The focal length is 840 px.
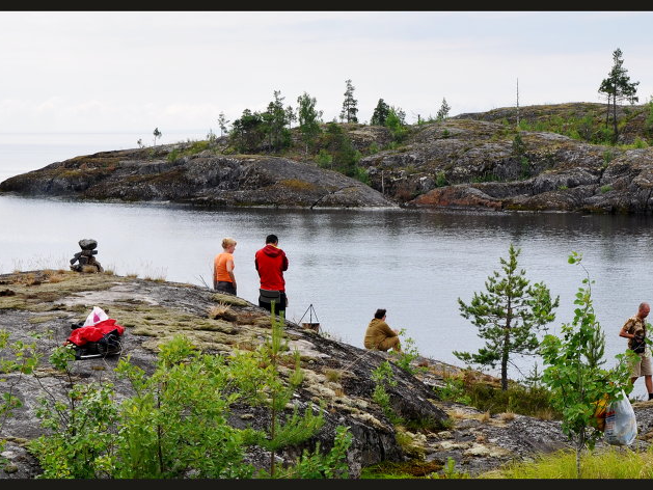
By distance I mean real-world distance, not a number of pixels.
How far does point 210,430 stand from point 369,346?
1362 centimetres

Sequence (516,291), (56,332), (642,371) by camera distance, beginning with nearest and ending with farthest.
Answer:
(56,332)
(642,371)
(516,291)

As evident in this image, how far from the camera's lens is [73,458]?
29.6ft

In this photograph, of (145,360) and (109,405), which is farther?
(145,360)

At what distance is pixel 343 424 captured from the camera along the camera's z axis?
41.6 ft

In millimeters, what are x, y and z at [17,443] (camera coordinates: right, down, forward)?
(-3818, 2453, 10315)

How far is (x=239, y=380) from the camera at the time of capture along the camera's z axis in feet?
30.7

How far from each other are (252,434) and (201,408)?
105 cm

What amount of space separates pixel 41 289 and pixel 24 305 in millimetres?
2043

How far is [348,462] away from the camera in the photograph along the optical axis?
12.2 m

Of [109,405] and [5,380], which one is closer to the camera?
[109,405]

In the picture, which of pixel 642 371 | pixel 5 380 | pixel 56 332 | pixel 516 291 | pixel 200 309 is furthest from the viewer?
pixel 516 291

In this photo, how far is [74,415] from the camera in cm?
916

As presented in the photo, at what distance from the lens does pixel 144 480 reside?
325 inches

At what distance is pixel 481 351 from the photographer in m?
26.4

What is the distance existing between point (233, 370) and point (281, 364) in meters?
5.04

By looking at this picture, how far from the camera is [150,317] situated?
1658 centimetres

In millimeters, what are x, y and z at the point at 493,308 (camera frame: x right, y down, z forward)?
(5319, 2033, 26606)

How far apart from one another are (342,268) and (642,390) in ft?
117

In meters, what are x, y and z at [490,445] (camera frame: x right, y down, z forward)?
(2.80, 3.43, 14.26)

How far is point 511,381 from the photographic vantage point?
2661 centimetres

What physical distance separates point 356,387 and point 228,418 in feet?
12.6

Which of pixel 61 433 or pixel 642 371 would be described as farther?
pixel 642 371
